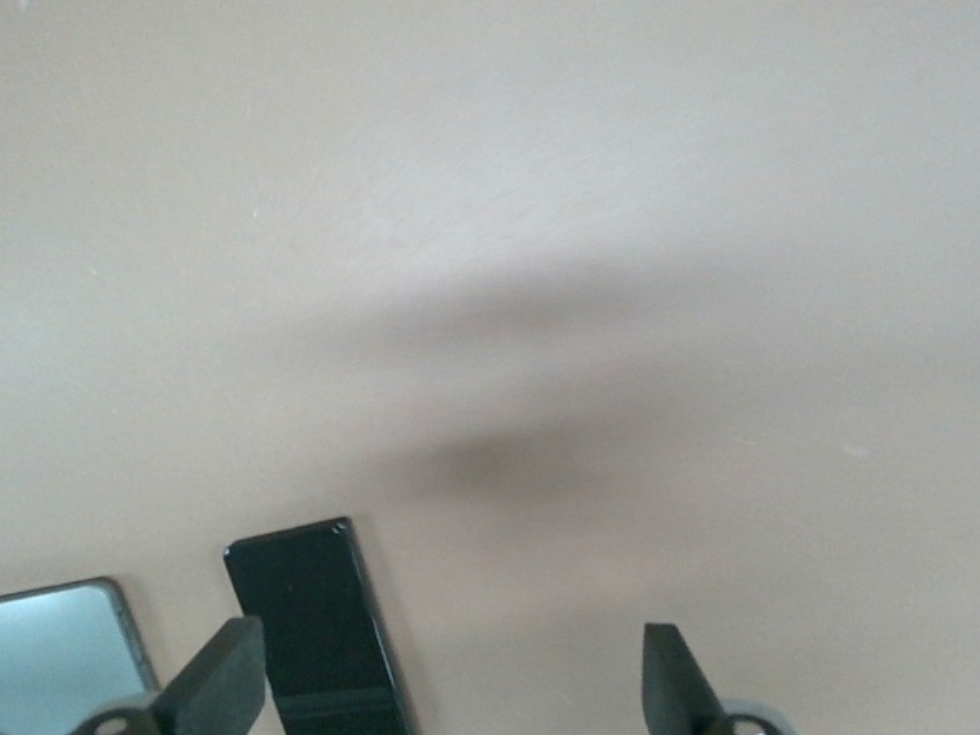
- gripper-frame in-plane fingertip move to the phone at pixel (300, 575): 9.9cm left and 5.8cm down.
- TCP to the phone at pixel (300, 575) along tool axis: 18.8cm.
